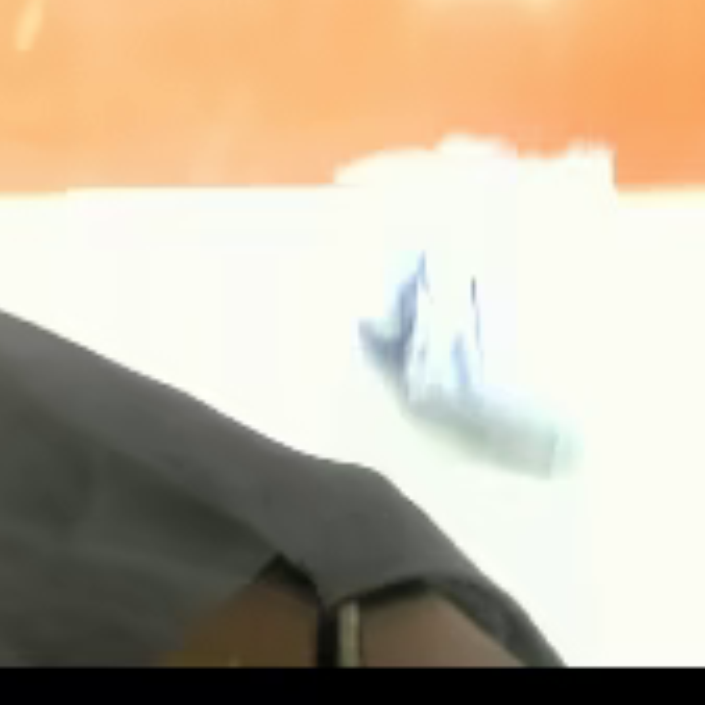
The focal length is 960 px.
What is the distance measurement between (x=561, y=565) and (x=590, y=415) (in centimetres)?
10.2

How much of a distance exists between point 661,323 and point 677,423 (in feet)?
0.239

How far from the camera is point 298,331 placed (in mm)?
725

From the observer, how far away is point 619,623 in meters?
0.574

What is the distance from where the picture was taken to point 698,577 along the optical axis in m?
0.570

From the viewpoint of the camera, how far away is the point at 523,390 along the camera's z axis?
2.129 feet

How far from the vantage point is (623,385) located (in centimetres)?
63.6

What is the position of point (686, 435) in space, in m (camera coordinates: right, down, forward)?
(0.210, 0.053, 0.609)

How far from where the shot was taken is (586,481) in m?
0.612

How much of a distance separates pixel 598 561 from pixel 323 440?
204mm

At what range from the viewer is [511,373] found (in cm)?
65.4

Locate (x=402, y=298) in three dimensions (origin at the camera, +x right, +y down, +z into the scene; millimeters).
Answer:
(36, -39, 690)

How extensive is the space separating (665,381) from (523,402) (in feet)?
0.299

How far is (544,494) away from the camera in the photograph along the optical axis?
61.7 centimetres

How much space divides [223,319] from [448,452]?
0.219 meters

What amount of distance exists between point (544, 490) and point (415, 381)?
0.377 ft

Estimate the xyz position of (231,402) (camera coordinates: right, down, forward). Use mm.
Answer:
(-91, 38, 719)

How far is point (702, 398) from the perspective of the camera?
2.022 ft
